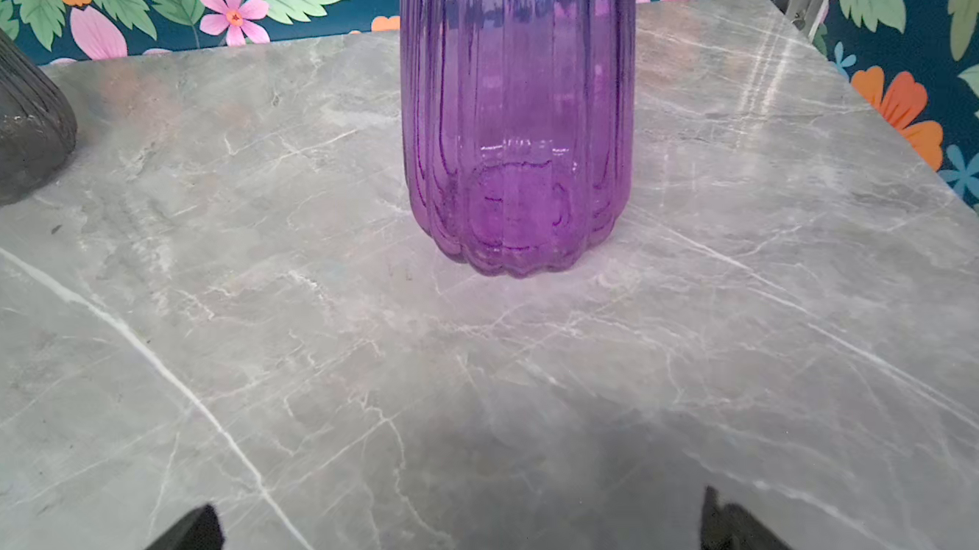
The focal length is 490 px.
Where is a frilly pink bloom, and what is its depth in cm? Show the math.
Location: (230, 16)
Edge pixels: (209, 12), (268, 7)
Size in pixels = sqrt((268 - 209)^2 + (12 - 7)^2) = 59 px
True size: about 4.9 cm
Distance = focal length * true size / size in pixels = 490 * 4.9 / 59 = 40.7 cm
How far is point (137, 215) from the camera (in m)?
0.291
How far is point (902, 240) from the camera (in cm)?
23.4
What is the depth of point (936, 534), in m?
0.159
